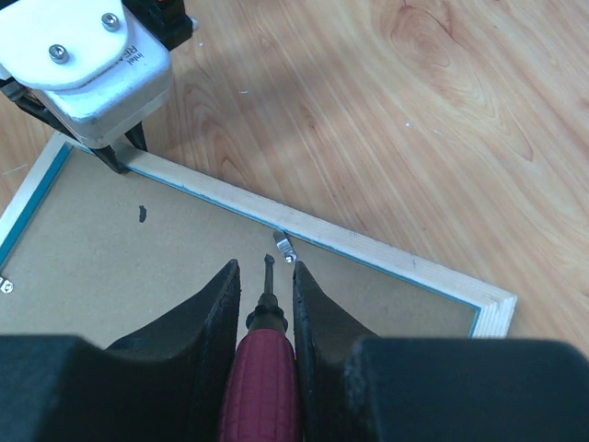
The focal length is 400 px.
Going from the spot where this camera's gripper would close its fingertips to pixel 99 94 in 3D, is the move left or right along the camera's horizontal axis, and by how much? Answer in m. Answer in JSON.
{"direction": "left", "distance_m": 0.053}

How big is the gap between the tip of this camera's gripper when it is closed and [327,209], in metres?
0.126

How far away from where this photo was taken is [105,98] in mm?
126

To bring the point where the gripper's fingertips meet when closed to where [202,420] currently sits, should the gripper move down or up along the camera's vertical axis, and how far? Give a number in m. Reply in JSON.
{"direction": "down", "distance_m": 0.022}

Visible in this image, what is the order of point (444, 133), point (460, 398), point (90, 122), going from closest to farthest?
point (460, 398) < point (90, 122) < point (444, 133)

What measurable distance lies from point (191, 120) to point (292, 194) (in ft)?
0.339

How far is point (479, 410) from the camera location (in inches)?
1.20

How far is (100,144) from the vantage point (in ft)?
0.459

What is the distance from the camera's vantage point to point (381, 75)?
0.955 feet

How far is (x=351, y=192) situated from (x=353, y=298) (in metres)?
0.071

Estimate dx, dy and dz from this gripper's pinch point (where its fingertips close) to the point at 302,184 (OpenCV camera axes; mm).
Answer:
(16, -44, 126)

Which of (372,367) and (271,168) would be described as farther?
(271,168)

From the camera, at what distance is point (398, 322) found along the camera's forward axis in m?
0.236

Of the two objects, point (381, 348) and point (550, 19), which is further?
point (550, 19)

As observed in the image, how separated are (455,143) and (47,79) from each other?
0.776ft

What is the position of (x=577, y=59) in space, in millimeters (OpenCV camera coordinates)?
(192, -110, 271)

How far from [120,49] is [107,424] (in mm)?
118

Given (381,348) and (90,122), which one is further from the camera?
(90,122)

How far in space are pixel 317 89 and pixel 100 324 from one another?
225 mm

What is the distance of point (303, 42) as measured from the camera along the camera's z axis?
1.017ft

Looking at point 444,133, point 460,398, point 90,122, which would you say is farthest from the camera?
point 444,133

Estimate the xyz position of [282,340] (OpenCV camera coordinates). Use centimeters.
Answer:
(-0.3, 3.2, 10.6)

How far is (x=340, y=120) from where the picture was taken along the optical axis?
0.285m

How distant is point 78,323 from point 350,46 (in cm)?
27.9

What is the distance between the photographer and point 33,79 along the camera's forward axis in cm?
11.8

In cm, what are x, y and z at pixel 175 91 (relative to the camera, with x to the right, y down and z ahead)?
(-9.6, -10.4, 31.5)

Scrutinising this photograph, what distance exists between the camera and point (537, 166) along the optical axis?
0.255 metres
